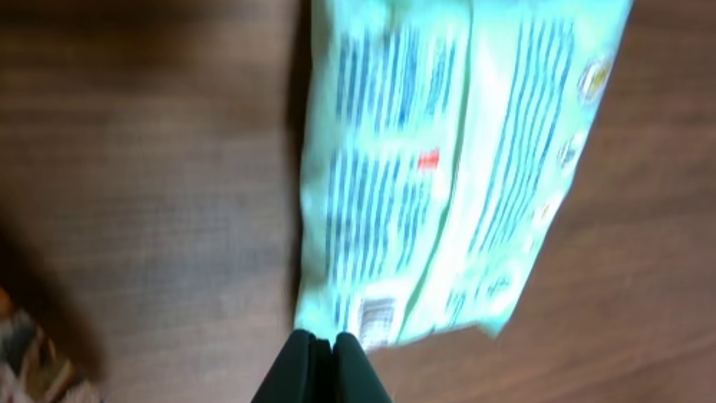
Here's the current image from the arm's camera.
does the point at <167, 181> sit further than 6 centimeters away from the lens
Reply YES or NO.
YES.

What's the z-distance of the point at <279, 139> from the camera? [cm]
12.1

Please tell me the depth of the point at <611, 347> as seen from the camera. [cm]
23.3

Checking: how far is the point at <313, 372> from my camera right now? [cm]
7.9

